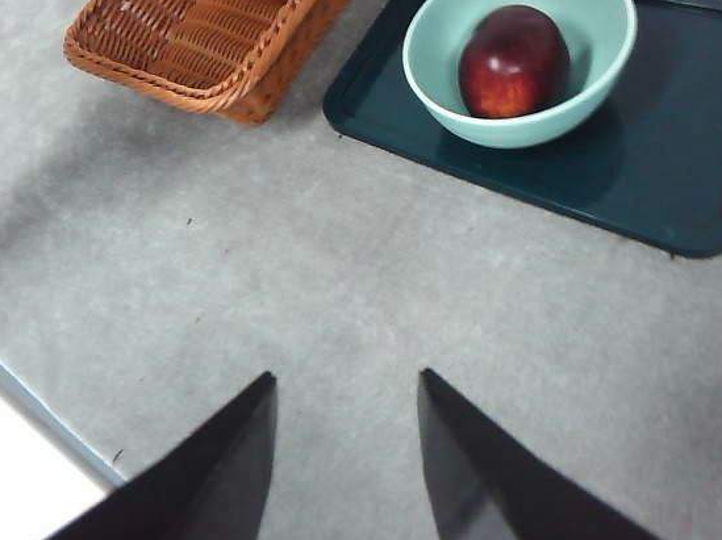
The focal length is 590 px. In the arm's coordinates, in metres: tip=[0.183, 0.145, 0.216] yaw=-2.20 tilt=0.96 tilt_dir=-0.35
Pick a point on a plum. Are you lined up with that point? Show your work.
Plum: pixel (514, 62)
Where the gripper would land, going straight down: (496, 510)
Offset right in the image ≈ 0.047 m
Offset up in the image ≈ 0.207 m
Image right, in the arm's axes = (cos(yaw), sin(yaw)) = (cos(-2.20), sin(-2.20)) = (-0.589, -0.808)
Image up, in the arm's axes = (-sin(yaw), cos(yaw)) = (0.808, -0.589)
Move = offset right × image right + offset up × image up = 0.047 × (-0.589, -0.808) + 0.207 × (0.808, -0.589) = (0.140, -0.160) m
Target = tip + move = (0.183, 0.145) + (0.140, -0.160) = (0.323, -0.015) m
Length of the move = √(0.140² + (-0.160)²) = 0.213 m
Lined up (within 0.02 m)? 0.213 ≥ 0.02, so no
